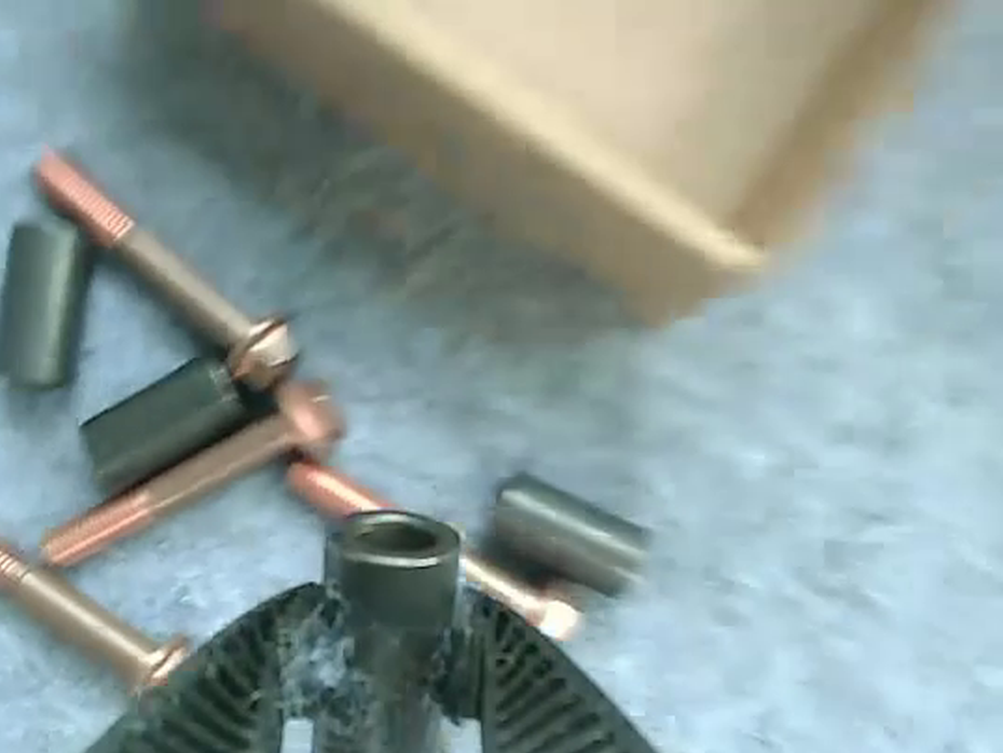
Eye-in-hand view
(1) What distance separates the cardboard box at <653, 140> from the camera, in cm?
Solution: roughly 19.4 centimetres
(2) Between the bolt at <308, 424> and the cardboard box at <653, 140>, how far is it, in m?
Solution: roughly 0.103 metres
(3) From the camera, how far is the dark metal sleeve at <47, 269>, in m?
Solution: roughly 0.183 metres
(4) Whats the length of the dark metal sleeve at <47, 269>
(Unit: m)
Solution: roughly 0.036 metres
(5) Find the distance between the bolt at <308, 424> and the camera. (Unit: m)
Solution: roughly 0.183 metres
